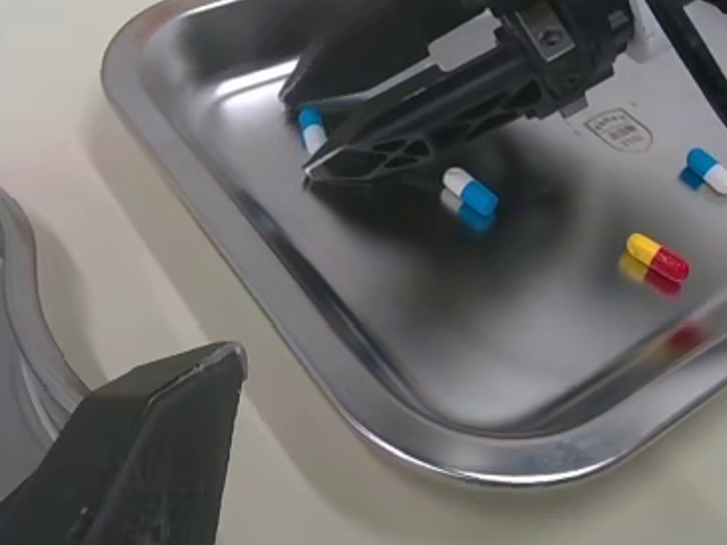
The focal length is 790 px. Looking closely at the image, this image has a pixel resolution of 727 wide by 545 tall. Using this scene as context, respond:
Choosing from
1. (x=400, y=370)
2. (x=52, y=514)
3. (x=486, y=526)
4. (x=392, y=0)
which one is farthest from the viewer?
(x=392, y=0)

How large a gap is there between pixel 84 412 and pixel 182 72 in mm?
207

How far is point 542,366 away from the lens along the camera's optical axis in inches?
8.06

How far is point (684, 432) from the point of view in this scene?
19.2 centimetres

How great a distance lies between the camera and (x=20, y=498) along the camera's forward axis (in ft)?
0.218

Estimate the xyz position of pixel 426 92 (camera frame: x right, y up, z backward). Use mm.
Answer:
(18, 50, -221)

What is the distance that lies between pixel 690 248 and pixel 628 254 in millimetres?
21

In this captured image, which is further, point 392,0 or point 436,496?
point 392,0

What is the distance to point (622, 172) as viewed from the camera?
0.849 ft

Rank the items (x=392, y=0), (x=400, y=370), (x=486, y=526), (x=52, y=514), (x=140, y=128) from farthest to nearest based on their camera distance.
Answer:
(x=392, y=0) > (x=140, y=128) > (x=400, y=370) > (x=486, y=526) > (x=52, y=514)

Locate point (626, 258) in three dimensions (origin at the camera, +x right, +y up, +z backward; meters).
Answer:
(0.080, 0.004, -0.232)

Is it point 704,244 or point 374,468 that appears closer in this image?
point 374,468

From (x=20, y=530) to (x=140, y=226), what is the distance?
0.179 m

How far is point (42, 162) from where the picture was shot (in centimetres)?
25.1

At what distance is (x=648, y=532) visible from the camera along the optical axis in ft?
0.571

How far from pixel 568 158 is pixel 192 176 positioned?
124mm

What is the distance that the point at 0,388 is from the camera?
0.636 feet

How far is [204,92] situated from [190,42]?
0.016 m

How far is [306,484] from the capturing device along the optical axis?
17.9cm

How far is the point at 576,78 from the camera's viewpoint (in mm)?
205

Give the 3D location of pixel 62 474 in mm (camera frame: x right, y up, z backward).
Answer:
(-25, -17, -69)

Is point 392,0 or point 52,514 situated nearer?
point 52,514

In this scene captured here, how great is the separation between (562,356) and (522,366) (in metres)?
0.012
